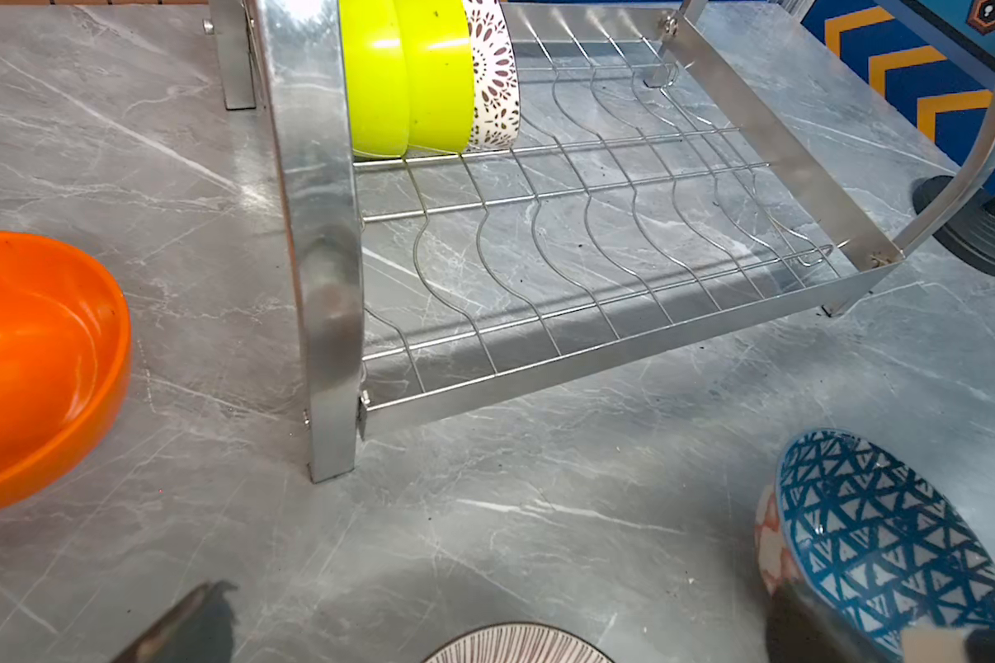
The forward offset of the dish rack at 496,274 from the gripper's fingertips along the gripper's axis is 268 millimeters.
To line the gripper up with the dish rack at 496,274, it needs to move 5 millimeters left.
